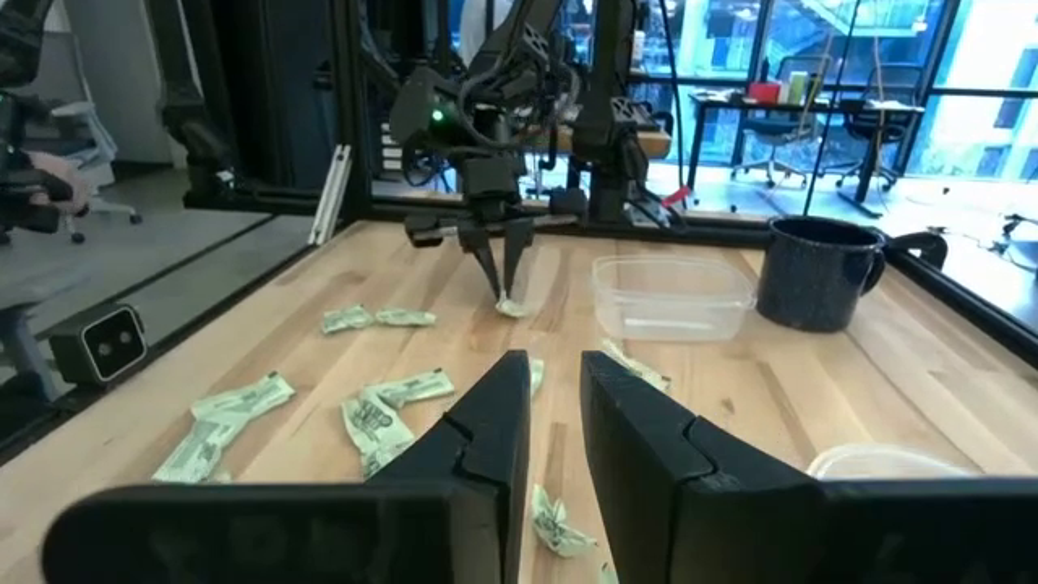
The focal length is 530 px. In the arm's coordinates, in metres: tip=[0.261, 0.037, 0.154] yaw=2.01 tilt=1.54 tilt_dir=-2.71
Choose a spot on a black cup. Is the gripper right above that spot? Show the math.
Black cup: pixel (823, 260)
Where the gripper would land: below the picture
Gap right in the picture ≈ 0.261 m
Gap up in the picture ≈ 0.345 m
Picture right, in the arm's axes = (cos(yaw), sin(yaw)) = (cos(2.01), sin(2.01)) = (-0.425, 0.905)
Picture up, in the arm's axes = (-sin(yaw), cos(yaw)) = (-0.905, -0.425)
Move = gap right · picture right + gap up · picture up = 0.261 · (-0.425, 0.905) + 0.345 · (-0.905, -0.425) = (-0.423, 0.090) m
Goal = tip + move = (0.261, 0.037) + (-0.423, 0.090) = (-0.162, 0.127) m
Length of the move = √((-0.423)² + 0.090²) = 0.432 m
Lined up (within 0.02 m)? 0.432 ≥ 0.02, so no
